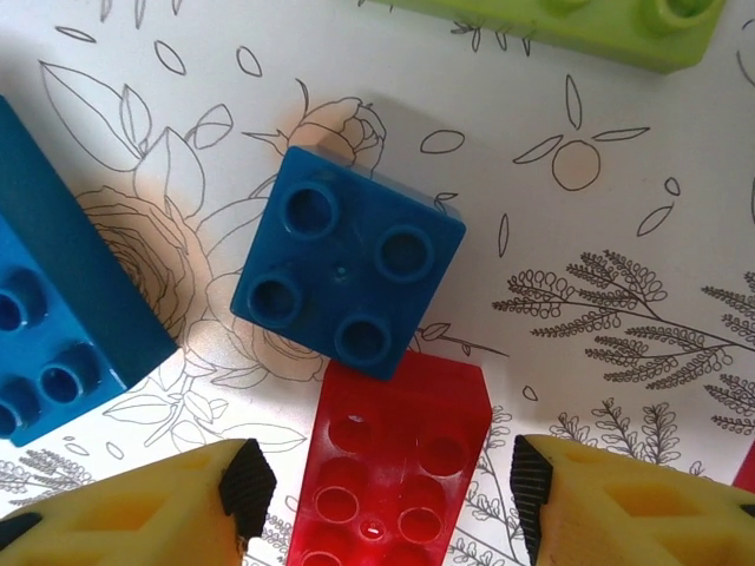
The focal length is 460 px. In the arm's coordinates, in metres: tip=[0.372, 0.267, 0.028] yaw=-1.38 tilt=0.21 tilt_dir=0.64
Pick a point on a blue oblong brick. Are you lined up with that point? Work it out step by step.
Blue oblong brick: pixel (53, 336)
Going straight down, the gripper lands at: (386, 458)
Gap right in the image ≈ -0.061 m
Gap up in the image ≈ 0.027 m
Image right, in the arm's axes = (cos(yaw), sin(yaw)) = (cos(-1.38), sin(-1.38)) = (0.190, -0.982)
Image up, in the arm's axes = (-sin(yaw), cos(yaw)) = (0.982, 0.190)
Move = gap right × image right + gap up × image up = -0.061 × (0.190, -0.982) + 0.027 × (0.982, 0.190) = (0.015, 0.065) m
Goal = tip + move = (0.372, 0.267) + (0.015, 0.065) = (0.387, 0.332) m
Distance to move = √(0.015² + 0.065²) = 0.067 m
Lined up (within 0.02 m)? 0.067 ≥ 0.02, so no
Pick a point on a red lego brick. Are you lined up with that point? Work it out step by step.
Red lego brick: pixel (395, 472)
Going straight down, the gripper lands at: (386, 458)
Gap right in the image ≈ 0.002 m
Gap up in the image ≈ -0.001 m
Image right, in the arm's axes = (cos(yaw), sin(yaw)) = (cos(-1.38), sin(-1.38)) = (0.190, -0.982)
Image up, in the arm's axes = (-sin(yaw), cos(yaw)) = (0.982, 0.190)
Move = gap right × image right + gap up × image up = 0.002 × (0.190, -0.982) + (-0.001) × (0.982, 0.190) = (-0.001, -0.002) m
Goal = tip + move = (0.372, 0.267) + (-0.001, -0.002) = (0.371, 0.265) m
Distance to move = √((-0.001)² + (-0.002)²) = 0.002 m
Lined up (within 0.02 m)? 0.002 < 0.02, so yes
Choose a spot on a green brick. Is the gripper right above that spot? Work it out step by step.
Green brick: pixel (566, 21)
Going straight down, the gripper lands at: (386, 458)
Gap right in the image ≈ 0.031 m
Gap up in the image ≈ 0.080 m
Image right, in the arm's axes = (cos(yaw), sin(yaw)) = (cos(-1.38), sin(-1.38)) = (0.190, -0.982)
Image up, in the arm's axes = (-sin(yaw), cos(yaw)) = (0.982, 0.190)
Move = gap right × image right + gap up × image up = 0.031 × (0.190, -0.982) + 0.080 × (0.982, 0.190) = (0.084, -0.015) m
Goal = tip + move = (0.372, 0.267) + (0.084, -0.015) = (0.456, 0.252) m
Distance to move = √(0.084² + (-0.015)²) = 0.085 m
Lined up (within 0.02 m)? 0.085 ≥ 0.02, so no
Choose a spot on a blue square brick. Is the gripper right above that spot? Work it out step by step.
Blue square brick: pixel (348, 277)
Going straight down, the gripper lands at: (386, 458)
Gap right in the image ≈ -0.005 m
Gap up in the image ≈ 0.040 m
Image right, in the arm's axes = (cos(yaw), sin(yaw)) = (cos(-1.38), sin(-1.38)) = (0.190, -0.982)
Image up, in the arm's axes = (-sin(yaw), cos(yaw)) = (0.982, 0.190)
Move = gap right × image right + gap up × image up = -0.005 × (0.190, -0.982) + 0.040 × (0.982, 0.190) = (0.038, 0.013) m
Goal = tip + move = (0.372, 0.267) + (0.038, 0.013) = (0.410, 0.280) m
Distance to move = √(0.038² + 0.013²) = 0.040 m
Lined up (within 0.02 m)? 0.040 ≥ 0.02, so no
